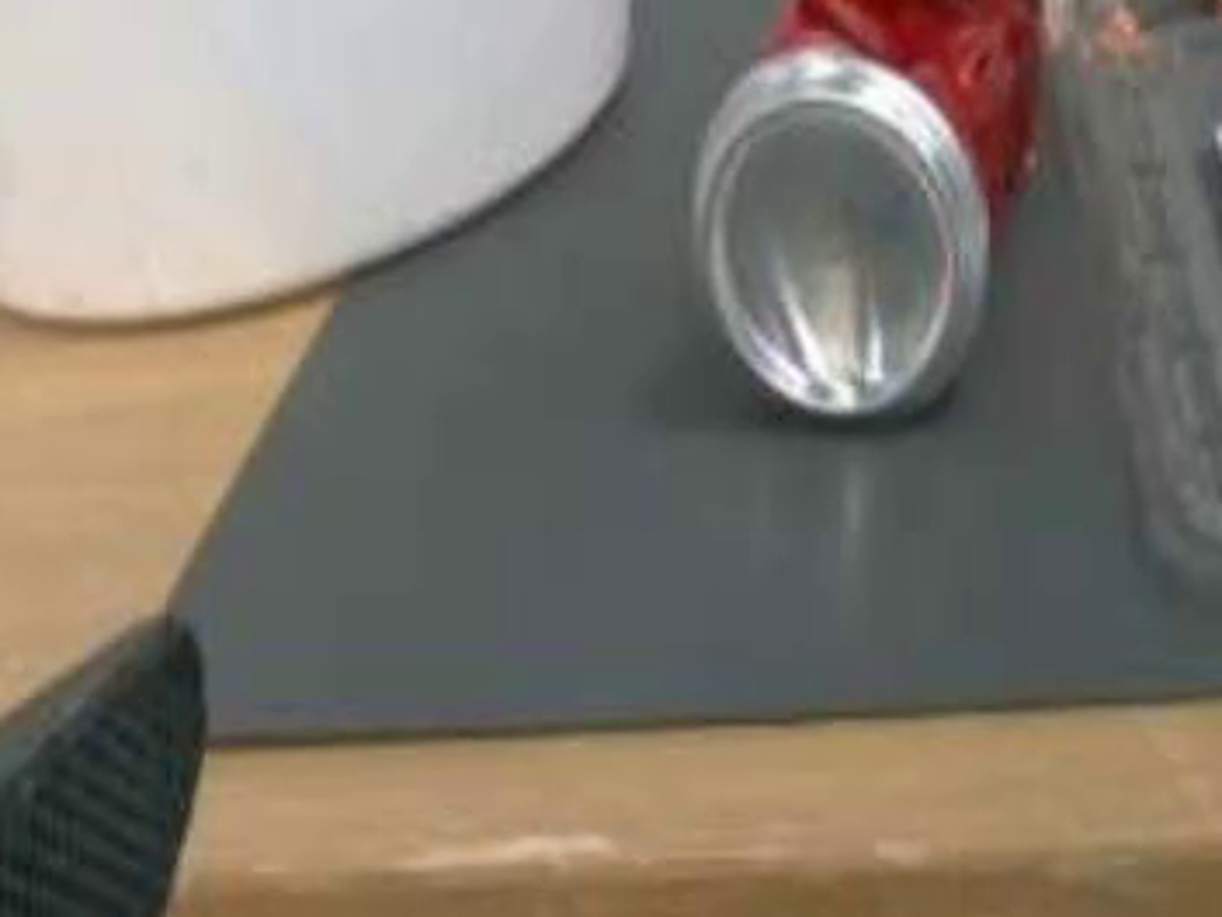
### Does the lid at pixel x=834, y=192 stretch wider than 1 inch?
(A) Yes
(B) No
A

